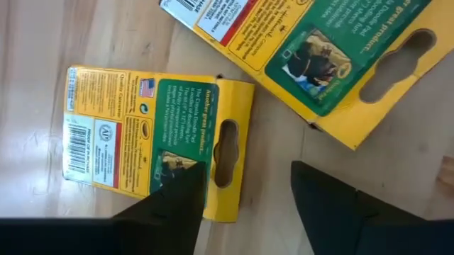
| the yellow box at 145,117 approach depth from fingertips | 0.8 inches |
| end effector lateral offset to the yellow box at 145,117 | 2.1 inches left |
